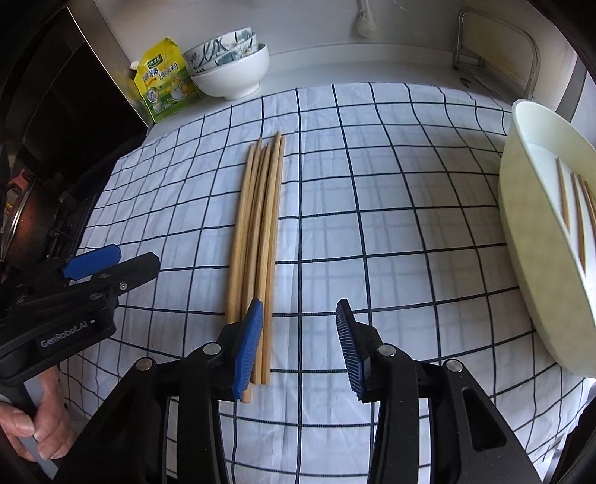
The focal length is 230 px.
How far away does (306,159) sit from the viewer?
213 mm

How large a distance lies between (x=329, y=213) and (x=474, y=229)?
12.6 cm

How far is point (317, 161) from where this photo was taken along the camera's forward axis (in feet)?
0.684

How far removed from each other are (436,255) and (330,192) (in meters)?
0.101

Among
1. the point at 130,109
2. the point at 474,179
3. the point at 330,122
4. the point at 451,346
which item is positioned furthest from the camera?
the point at 130,109

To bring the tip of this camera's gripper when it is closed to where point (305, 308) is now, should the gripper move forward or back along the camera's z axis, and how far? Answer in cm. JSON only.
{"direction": "forward", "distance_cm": 2.6}

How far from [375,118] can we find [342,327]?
9.24 inches

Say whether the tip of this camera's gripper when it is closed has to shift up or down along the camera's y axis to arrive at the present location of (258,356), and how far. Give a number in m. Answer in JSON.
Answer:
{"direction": "down", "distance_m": 0.032}

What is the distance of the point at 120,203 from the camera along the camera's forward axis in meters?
0.268

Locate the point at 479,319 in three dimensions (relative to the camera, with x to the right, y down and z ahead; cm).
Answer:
(12.9, 4.7, 12.2)

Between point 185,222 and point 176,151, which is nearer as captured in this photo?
point 185,222

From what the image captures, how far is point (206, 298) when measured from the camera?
0.172 meters

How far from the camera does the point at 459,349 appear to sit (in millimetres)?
118

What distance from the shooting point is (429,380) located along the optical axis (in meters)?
0.064

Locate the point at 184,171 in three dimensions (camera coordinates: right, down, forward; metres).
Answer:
(-0.146, -0.105, 0.252)

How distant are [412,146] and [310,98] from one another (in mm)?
141

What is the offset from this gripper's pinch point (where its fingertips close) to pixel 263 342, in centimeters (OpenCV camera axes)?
(-2.5, 2.3, 1.7)

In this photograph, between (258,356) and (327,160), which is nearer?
(258,356)

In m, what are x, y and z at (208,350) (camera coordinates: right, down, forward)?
(-0.034, 0.036, 0.075)

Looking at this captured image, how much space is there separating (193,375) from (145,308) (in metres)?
0.166

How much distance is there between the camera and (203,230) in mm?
201

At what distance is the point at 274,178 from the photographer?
0.650 ft

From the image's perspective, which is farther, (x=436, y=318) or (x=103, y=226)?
(x=103, y=226)

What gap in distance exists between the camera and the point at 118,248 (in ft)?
0.521

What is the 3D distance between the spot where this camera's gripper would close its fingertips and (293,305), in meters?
0.028

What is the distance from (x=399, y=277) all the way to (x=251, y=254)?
10.9cm

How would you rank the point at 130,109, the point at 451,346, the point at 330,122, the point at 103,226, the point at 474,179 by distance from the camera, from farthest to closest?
1. the point at 130,109
2. the point at 103,226
3. the point at 330,122
4. the point at 474,179
5. the point at 451,346
